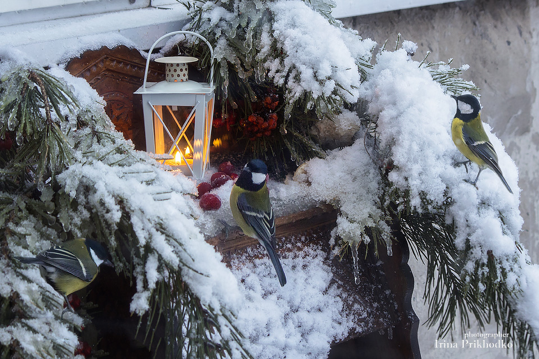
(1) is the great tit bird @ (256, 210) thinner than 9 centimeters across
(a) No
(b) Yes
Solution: b
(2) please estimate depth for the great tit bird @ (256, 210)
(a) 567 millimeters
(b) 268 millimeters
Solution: a
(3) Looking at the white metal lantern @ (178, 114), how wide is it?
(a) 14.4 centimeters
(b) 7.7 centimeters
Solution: b
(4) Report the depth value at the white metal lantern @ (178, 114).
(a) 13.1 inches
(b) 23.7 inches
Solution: b
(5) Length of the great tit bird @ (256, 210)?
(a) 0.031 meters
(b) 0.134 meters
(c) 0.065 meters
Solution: b
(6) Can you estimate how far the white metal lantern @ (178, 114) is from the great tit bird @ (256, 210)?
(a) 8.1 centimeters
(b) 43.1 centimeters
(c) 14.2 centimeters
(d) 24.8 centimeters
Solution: c
